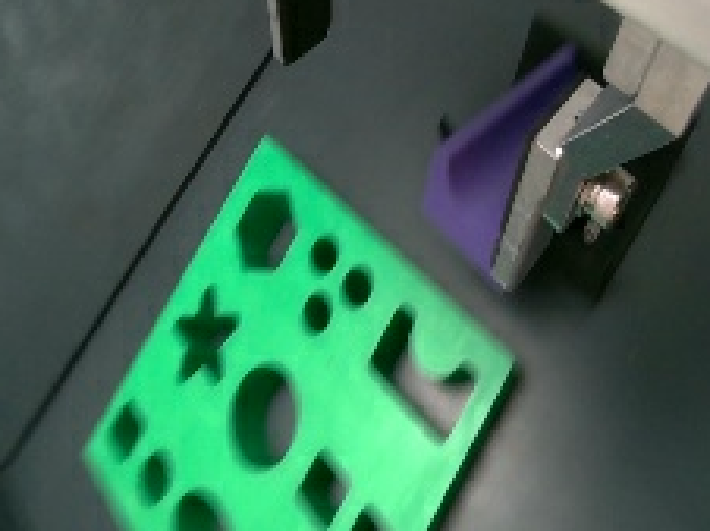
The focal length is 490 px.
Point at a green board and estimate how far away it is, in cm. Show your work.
Location: (303, 410)
Edge pixels: (146, 339), (441, 507)
Size in pixels = sqrt((441 - 146)^2 + (507 - 339)^2) = 339 px
Physical size: about 24.0 cm
Distance from the camera = focal length * physical size / size in pixels = 490 * 24.0 / 339 = 34.7 cm
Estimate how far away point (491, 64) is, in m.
0.399
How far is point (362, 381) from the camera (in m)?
0.318
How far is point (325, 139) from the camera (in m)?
0.433
